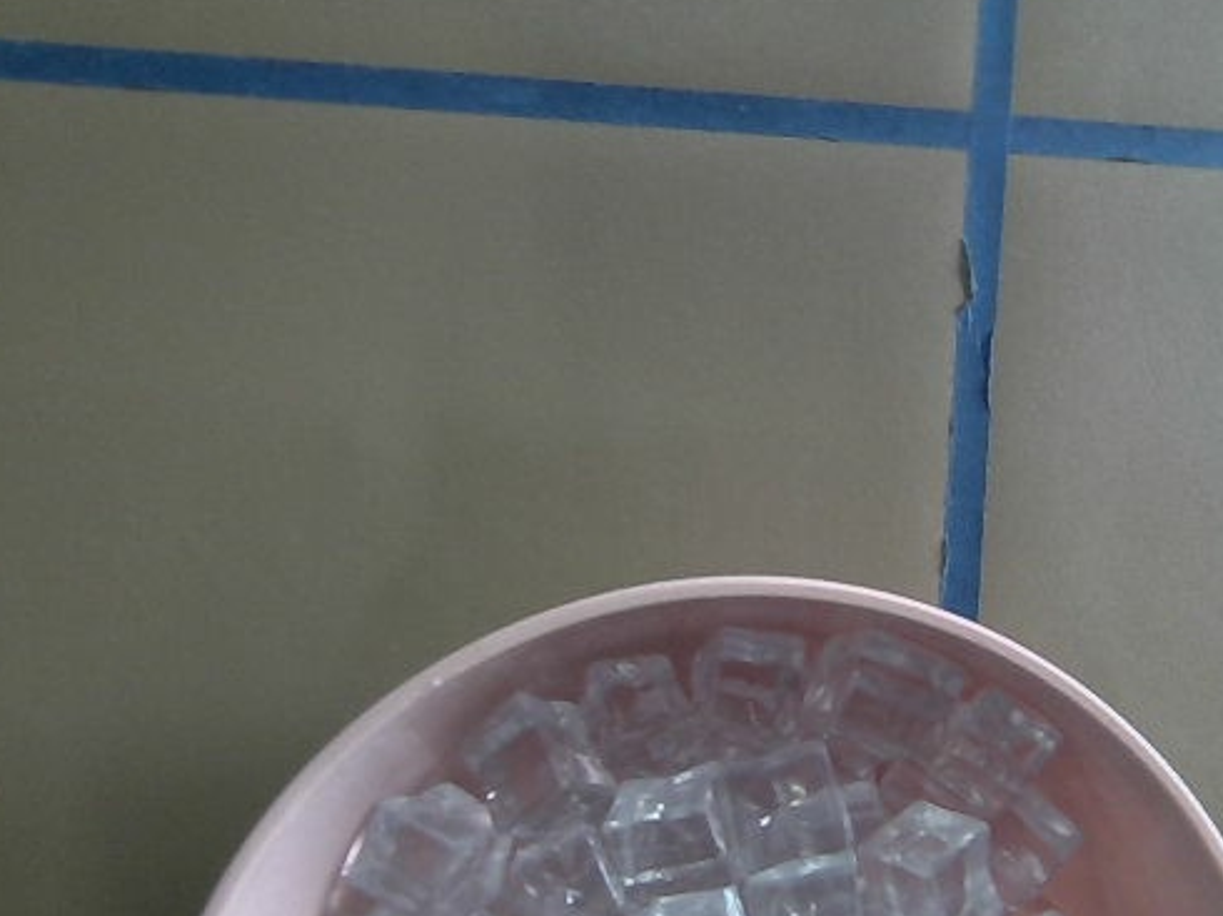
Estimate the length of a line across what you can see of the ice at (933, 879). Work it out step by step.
Actual span ≈ 2.7 cm
Edge pixels: (867, 893), (989, 869)
Span in pixels = √((989 - 867)² + (893 - 869)²) = 124 px
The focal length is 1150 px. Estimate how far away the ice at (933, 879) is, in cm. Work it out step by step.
Distance from the camera = focal length × actual span / span in pixels = 1150 × 2.7 / 124 = 25.0 cm
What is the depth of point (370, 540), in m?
0.294
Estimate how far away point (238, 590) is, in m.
0.292
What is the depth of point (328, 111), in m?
0.291
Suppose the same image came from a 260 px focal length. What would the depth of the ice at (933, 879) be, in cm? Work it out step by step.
Distance from the camera = focal length × actual span / span in pixels = 260 × 2.7 / 124 = 5.7 cm
